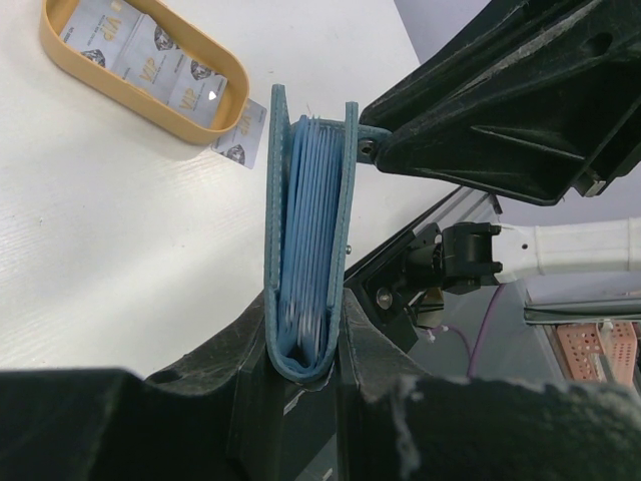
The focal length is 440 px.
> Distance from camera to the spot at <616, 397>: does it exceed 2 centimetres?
yes
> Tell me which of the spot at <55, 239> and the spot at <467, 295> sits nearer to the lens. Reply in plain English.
Comparing how far the spot at <55, 239> and the spot at <467, 295> are from the camera, the nearer is the spot at <55, 239>.
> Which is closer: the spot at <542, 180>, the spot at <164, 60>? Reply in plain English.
Of the spot at <542, 180> and the spot at <164, 60>, the lower depth value goes to the spot at <542, 180>.
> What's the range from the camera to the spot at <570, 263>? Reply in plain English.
The range from the camera to the spot at <570, 263> is 47.4 centimetres.
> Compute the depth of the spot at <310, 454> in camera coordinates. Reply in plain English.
From the lens, the spot at <310, 454> is about 49.0 centimetres away.
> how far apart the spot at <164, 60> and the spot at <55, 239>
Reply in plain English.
As the crow flies, the spot at <164, 60> to the spot at <55, 239> is 21.0 centimetres.
